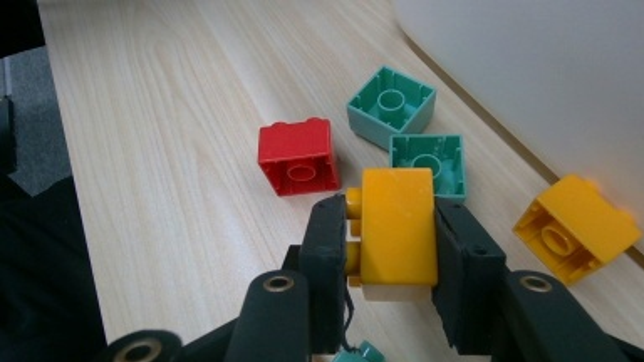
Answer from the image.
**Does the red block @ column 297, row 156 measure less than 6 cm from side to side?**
Yes.

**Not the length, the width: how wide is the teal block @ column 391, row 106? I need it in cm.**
Approx. 4 cm.

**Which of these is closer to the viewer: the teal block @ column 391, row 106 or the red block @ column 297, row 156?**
The red block.

